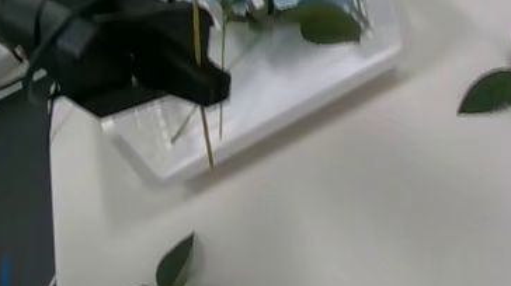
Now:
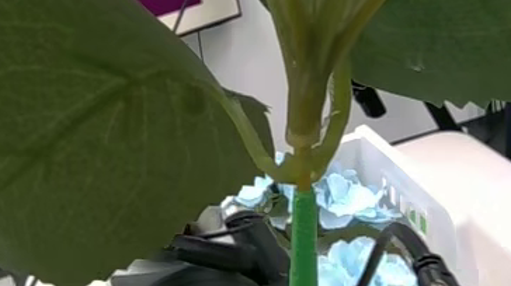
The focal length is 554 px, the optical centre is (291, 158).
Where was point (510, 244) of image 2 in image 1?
out of view
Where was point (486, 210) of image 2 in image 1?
out of view
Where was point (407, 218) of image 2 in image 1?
out of view
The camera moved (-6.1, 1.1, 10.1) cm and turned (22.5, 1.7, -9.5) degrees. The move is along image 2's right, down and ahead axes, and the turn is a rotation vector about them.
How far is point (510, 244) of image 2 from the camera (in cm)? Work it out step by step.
Match in image 1: out of view, so can't triangulate
Estimated depth: about 65.5 cm
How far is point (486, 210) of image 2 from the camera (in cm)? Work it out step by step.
Match in image 1: out of view, so can't triangulate
Estimated depth: about 72.1 cm
